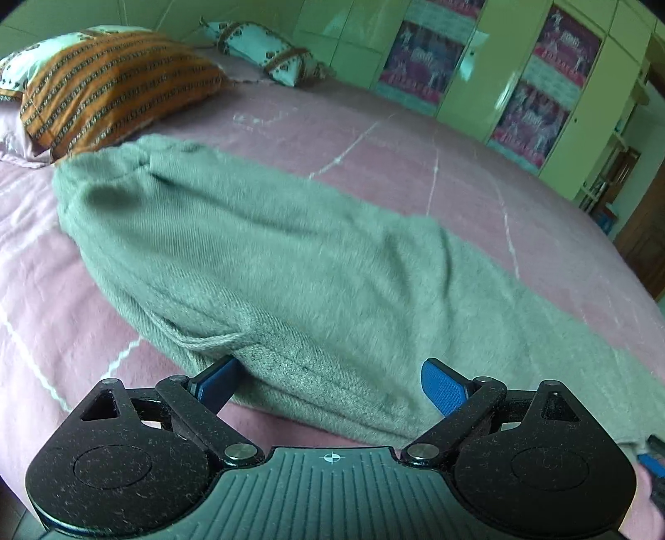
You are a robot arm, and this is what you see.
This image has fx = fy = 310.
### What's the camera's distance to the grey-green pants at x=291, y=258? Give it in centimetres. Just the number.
22.5

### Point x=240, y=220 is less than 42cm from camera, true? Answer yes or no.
Yes.

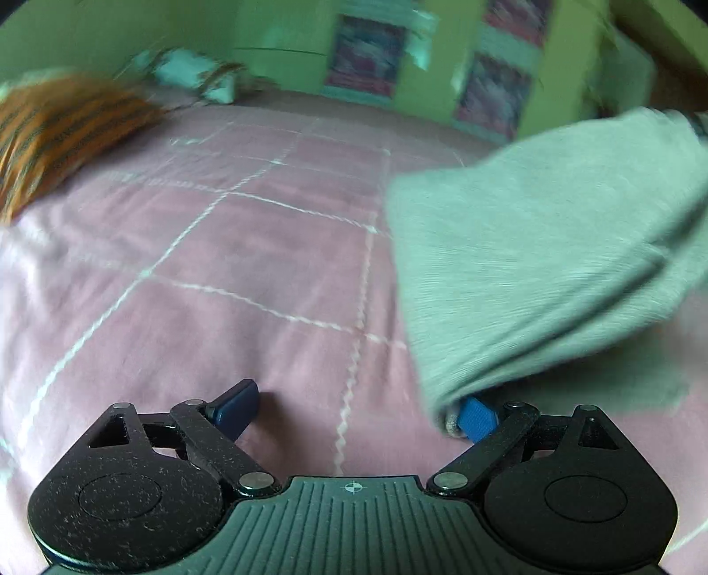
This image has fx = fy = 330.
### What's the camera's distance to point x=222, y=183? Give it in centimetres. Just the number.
32.6

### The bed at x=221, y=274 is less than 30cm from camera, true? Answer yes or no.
Yes.

